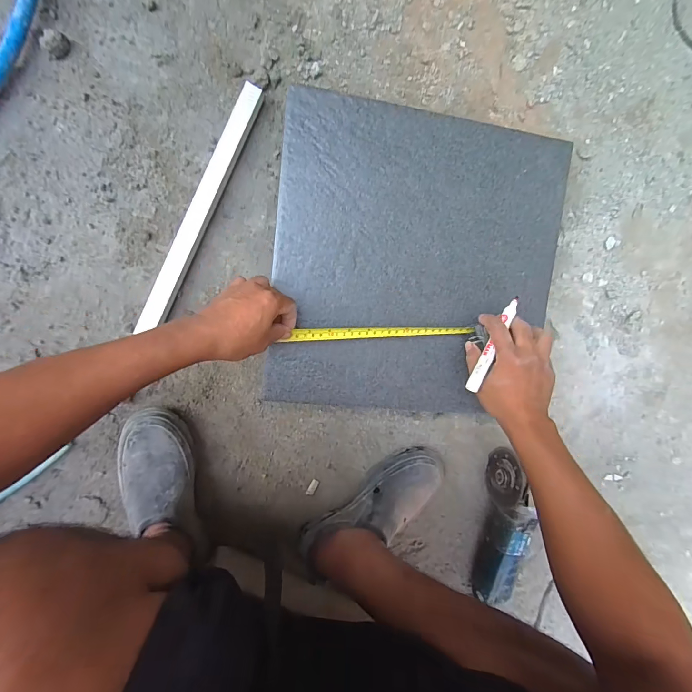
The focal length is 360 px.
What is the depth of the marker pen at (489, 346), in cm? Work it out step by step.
Opposite edges: (517, 298), (470, 391)
Real size across the line of sight ~ 13.2 cm
Apparent size = sqrt((517 - 470)**2 + (391 - 298)**2) = 104 px
Distance = focal length * real size / apparent size = 360 * 13.2 / 104 = 45.7 cm
